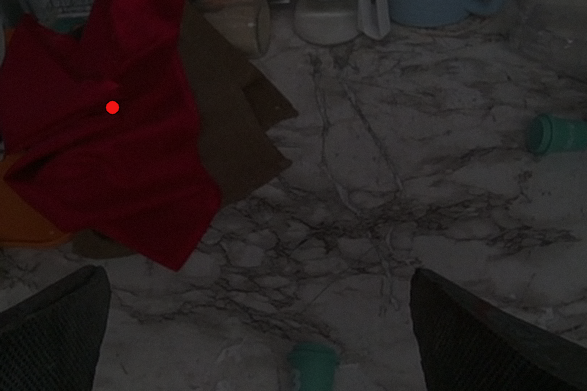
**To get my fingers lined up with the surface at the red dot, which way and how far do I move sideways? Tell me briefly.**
Probably 129 millimeters left.

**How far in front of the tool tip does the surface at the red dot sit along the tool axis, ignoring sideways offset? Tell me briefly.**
About 315 millimeters.

